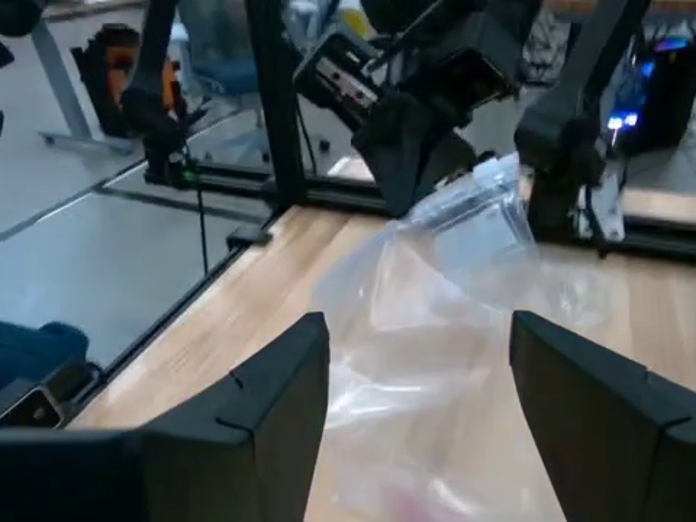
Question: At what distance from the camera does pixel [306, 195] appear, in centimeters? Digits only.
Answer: 68.9

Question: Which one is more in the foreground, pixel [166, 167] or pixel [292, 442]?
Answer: pixel [292, 442]

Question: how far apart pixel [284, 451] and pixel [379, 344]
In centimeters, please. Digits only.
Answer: 38.1

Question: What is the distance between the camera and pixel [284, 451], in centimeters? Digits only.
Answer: 7.4

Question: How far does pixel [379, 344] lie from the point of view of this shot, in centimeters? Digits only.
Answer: 44.9

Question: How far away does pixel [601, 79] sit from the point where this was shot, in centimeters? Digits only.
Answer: 48.9

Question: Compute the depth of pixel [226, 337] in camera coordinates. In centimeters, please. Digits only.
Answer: 47.8

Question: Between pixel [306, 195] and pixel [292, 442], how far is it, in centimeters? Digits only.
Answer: 62.7

